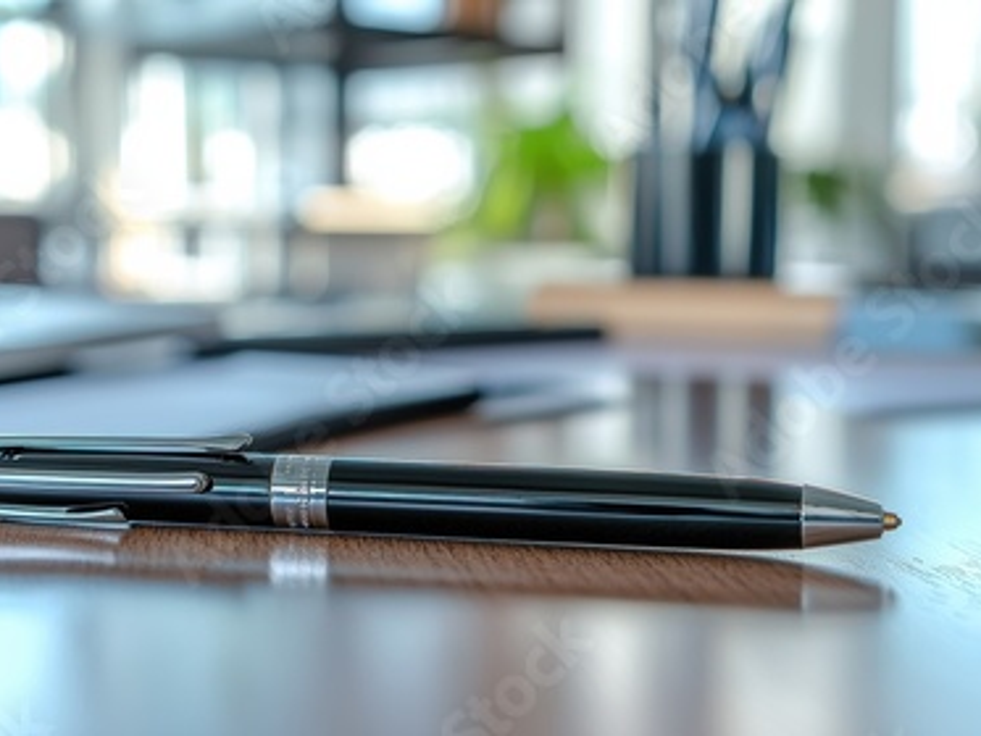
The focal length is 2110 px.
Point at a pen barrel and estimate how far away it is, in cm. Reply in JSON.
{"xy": [564, 503], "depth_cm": 29.3}
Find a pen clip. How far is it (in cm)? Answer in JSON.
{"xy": [93, 445], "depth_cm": 31.5}
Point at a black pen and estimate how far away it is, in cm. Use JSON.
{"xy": [372, 492], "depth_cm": 30.0}
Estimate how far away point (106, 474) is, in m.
0.31
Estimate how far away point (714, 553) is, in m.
0.30
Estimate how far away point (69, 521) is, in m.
0.31
